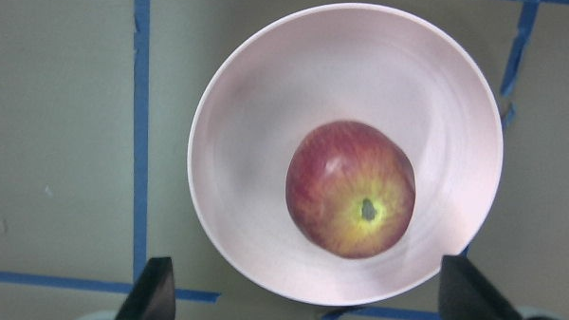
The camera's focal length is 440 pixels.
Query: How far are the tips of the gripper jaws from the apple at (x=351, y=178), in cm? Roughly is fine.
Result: ~8 cm
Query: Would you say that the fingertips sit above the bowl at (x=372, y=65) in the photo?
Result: No
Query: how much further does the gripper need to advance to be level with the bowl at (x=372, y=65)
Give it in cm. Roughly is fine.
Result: ~13 cm
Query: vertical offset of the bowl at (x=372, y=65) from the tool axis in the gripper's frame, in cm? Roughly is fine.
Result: Up by 7 cm
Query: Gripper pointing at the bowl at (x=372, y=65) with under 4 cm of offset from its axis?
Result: No
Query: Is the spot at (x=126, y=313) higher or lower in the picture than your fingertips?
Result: Lower
